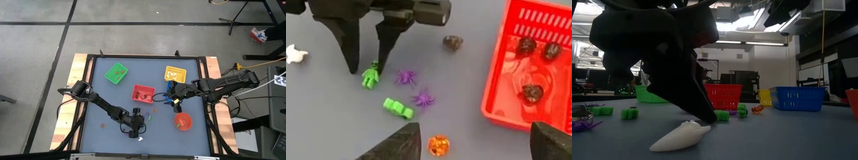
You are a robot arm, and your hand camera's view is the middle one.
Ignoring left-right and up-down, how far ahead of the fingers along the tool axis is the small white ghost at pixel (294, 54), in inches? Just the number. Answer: 9.4
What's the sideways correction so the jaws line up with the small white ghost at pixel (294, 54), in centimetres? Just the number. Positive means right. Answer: -20.0
